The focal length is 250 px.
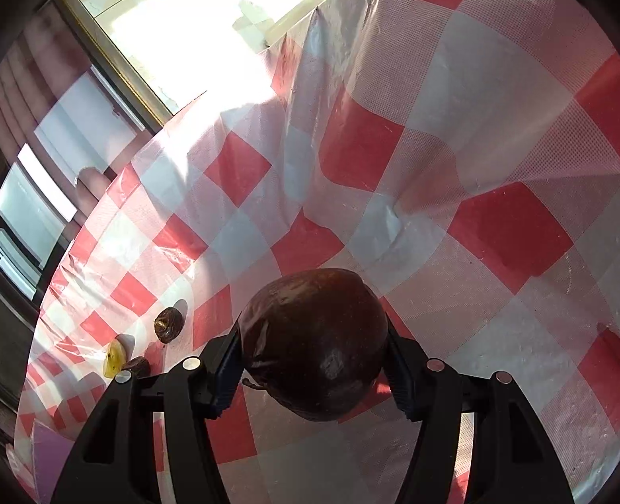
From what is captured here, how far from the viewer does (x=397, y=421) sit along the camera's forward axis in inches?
3.48

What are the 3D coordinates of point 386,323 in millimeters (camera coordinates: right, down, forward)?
(32, 30, 96)

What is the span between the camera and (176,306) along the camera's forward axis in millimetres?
264

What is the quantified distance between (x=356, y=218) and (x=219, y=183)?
146 millimetres

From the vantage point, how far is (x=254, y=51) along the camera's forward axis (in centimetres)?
32.2

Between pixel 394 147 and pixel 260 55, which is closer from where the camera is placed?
pixel 394 147

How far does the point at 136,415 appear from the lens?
0.05m

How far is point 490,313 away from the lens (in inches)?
3.75

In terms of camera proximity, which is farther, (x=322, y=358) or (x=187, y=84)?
(x=187, y=84)

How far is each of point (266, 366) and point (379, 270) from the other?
0.10m

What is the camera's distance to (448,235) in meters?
0.12

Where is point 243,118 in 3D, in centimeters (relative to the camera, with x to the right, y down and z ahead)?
(-6.3, -12.6, 20.3)

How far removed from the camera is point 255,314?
0.282ft

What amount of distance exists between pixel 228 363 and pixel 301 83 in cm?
17.1

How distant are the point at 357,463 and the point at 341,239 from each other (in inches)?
5.92

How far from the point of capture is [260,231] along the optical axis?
237 millimetres

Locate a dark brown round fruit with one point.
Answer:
(316,346)

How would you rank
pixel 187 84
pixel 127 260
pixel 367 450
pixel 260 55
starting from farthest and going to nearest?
pixel 187 84, pixel 127 260, pixel 260 55, pixel 367 450
